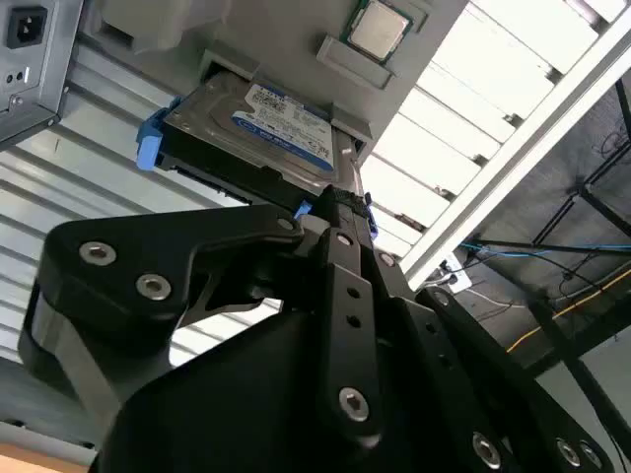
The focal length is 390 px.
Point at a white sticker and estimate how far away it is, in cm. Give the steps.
Position in the image: (281, 120)
Endpoints: (247, 103), (332, 146)
Size in the image = √((332 - 247)² + (146 - 103)²) = 95 px
Physical size ≈ 5.6 cm
Distance = focal length × physical size / size in the image = 390 × 5.6 / 95 = 23.0 cm
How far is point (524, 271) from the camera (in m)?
1.389
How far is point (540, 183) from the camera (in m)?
1.234
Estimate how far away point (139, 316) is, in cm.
6.6
